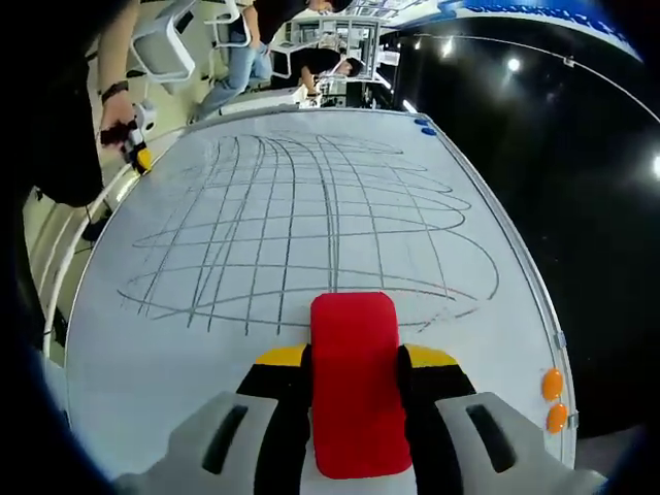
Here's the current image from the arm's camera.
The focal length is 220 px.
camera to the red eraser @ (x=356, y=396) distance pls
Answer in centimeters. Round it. 9cm
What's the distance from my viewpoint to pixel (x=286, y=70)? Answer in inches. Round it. 61in
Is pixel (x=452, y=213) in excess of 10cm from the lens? yes
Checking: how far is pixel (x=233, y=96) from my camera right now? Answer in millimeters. 1028mm
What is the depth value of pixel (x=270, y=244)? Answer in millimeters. 172mm
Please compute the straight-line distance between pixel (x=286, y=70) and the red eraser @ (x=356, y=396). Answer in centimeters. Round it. 246cm
